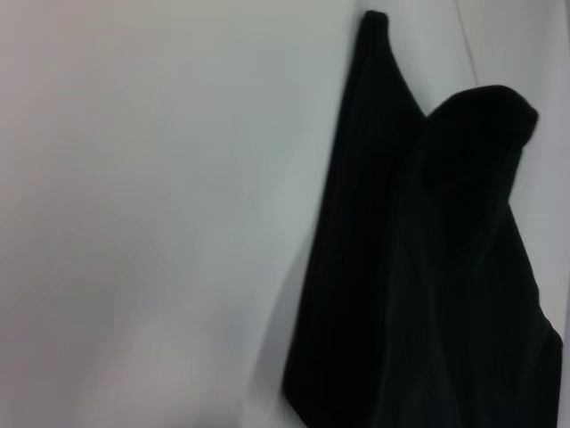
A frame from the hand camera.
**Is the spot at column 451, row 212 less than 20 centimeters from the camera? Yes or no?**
No

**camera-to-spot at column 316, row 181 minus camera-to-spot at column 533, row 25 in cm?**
About -43.0 centimeters

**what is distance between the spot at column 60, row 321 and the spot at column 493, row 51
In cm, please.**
About 47.6 centimeters

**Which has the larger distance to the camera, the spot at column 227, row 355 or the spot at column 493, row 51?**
The spot at column 493, row 51

